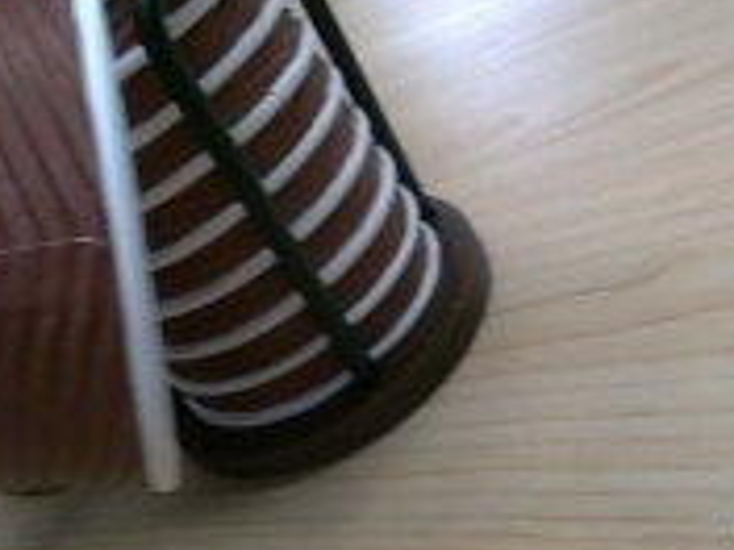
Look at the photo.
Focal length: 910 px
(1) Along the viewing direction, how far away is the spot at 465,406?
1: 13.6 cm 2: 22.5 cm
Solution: 2
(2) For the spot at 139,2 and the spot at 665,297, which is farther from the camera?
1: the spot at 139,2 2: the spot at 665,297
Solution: 2
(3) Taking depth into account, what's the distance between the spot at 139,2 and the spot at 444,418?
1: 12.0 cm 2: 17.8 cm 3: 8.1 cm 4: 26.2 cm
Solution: 1
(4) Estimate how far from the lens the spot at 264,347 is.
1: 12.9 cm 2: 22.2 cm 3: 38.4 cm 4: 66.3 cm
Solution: 2
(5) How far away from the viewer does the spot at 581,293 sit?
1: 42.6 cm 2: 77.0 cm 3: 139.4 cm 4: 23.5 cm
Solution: 4
